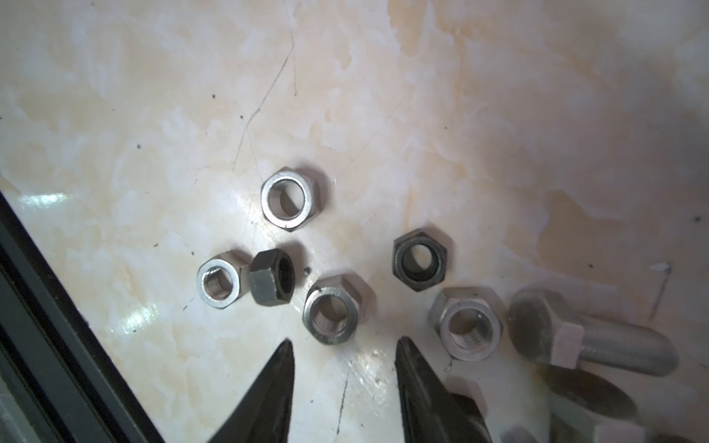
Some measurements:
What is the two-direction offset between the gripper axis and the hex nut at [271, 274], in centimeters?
2.8 cm left; 2.1 cm up
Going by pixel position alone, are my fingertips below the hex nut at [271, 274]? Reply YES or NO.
YES
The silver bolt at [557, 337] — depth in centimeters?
8.3 cm
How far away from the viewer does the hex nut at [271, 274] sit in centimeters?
10.0 cm
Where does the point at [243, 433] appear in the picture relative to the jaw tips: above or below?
below
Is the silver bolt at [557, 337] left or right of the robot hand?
right
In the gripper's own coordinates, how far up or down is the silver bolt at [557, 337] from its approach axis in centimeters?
1.4 cm up
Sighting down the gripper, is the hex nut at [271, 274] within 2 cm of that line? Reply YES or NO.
NO
